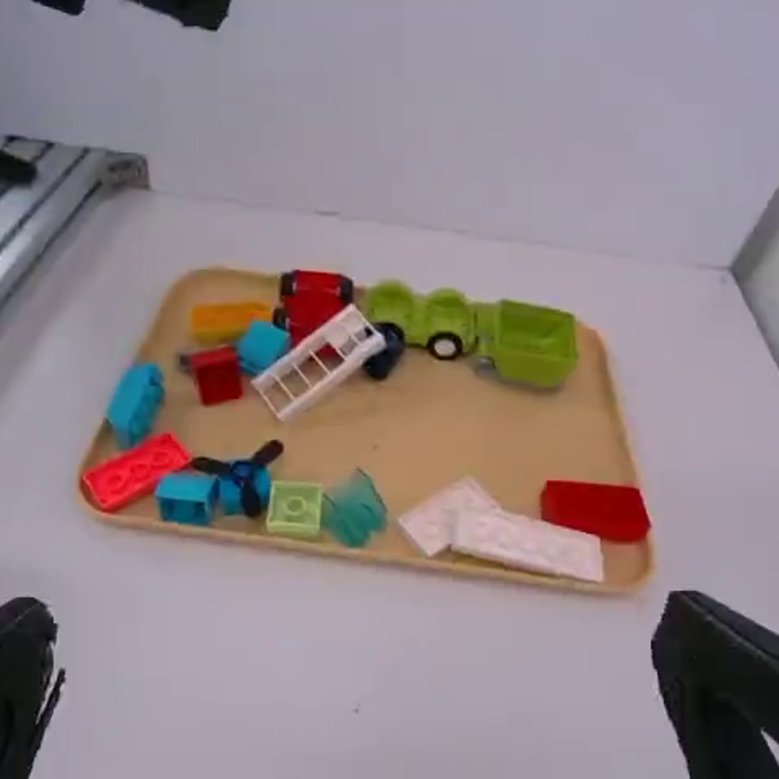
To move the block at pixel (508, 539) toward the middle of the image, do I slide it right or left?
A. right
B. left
B.
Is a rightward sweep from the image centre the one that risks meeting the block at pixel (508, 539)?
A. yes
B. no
A.
